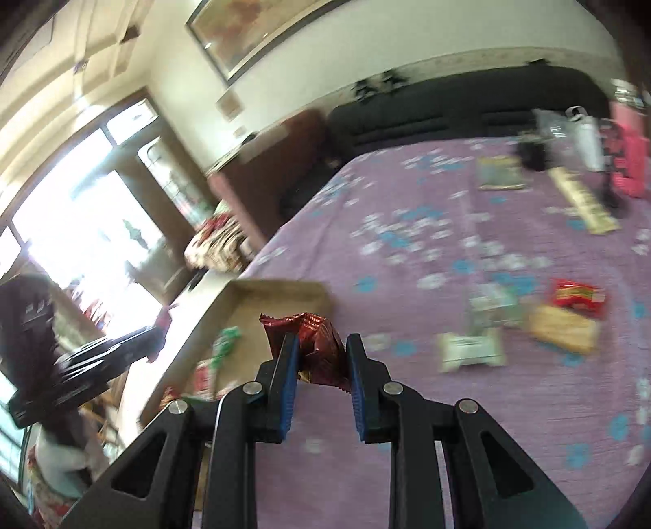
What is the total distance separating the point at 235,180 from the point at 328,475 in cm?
132.5

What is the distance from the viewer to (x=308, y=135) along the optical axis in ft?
4.92

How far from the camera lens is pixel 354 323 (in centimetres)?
27.3

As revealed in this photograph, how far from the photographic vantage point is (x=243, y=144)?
1313mm

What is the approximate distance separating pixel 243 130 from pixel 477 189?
2414 millimetres

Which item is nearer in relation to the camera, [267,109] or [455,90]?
[455,90]

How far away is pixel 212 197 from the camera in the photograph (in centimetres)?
297.9

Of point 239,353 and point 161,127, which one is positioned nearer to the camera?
point 239,353

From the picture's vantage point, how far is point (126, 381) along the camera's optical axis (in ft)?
6.05

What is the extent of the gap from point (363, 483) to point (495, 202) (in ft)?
1.22

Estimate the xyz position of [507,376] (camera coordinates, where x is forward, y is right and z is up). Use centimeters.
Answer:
(15.0, 15.1, -8.2)

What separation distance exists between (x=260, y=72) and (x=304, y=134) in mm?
790

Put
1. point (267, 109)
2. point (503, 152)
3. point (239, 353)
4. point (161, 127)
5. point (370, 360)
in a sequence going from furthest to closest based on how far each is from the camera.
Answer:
point (161, 127), point (267, 109), point (503, 152), point (239, 353), point (370, 360)

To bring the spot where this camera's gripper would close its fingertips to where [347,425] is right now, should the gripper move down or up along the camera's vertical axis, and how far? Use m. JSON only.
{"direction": "down", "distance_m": 0.096}

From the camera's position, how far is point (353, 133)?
4.437 ft

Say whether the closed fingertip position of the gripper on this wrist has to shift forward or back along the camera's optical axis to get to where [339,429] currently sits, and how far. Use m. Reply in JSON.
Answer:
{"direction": "forward", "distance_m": 0.063}

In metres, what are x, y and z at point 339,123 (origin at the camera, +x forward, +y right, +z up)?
(1.367, 0.107, 0.951)

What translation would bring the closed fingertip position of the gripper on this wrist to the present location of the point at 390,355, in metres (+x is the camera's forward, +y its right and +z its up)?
(0.094, 0.063, -0.040)

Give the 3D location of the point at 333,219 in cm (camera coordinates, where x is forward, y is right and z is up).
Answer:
(45.7, 2.0, 10.4)

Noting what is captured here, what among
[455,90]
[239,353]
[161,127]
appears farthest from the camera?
[161,127]

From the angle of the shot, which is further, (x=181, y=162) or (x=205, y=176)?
(x=205, y=176)

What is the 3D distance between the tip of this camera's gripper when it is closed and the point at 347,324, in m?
0.15

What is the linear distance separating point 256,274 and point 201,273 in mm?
2596

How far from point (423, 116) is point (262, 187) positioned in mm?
979

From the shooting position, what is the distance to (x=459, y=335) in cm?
20.0

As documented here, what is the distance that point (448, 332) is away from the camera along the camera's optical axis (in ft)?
0.69

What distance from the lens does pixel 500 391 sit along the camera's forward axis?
0.480 feet
